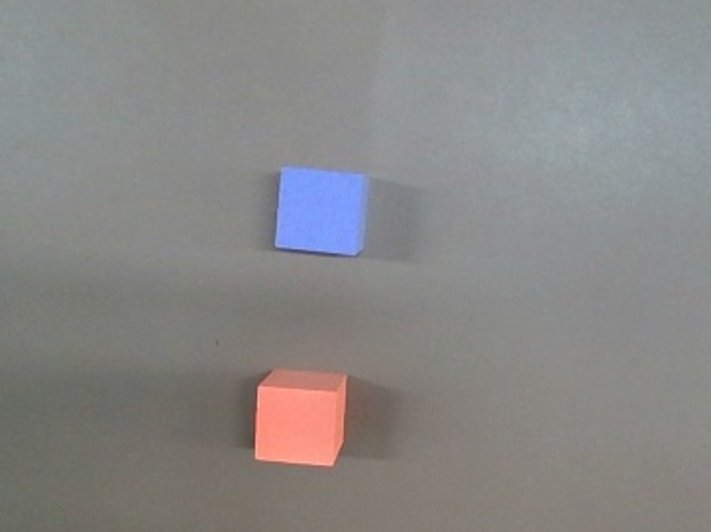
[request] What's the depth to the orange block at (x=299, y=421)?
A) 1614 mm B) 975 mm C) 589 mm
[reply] C) 589 mm
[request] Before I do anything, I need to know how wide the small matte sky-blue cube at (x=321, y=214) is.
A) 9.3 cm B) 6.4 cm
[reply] B) 6.4 cm
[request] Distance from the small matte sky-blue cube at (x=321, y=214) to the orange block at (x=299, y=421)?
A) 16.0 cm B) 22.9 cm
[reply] A) 16.0 cm
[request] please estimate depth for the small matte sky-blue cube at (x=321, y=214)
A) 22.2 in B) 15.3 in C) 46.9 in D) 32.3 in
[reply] A) 22.2 in
